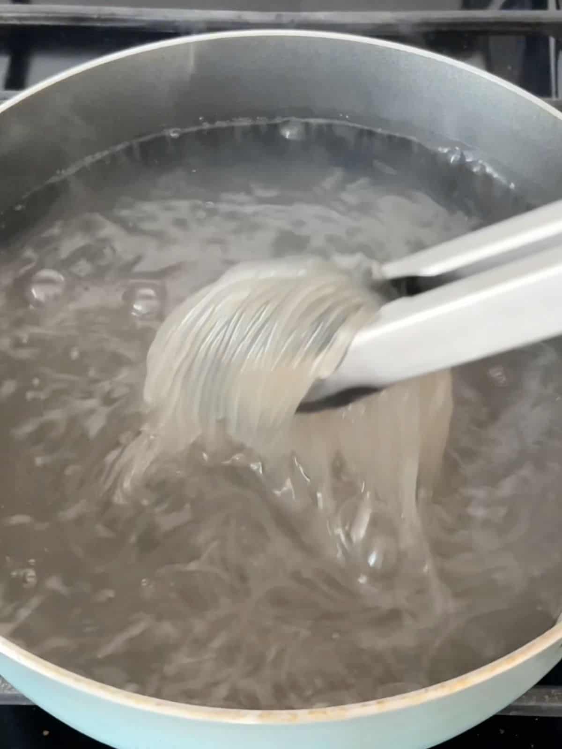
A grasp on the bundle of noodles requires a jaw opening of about 9.4cm.
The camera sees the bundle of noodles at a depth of 39.9cm.
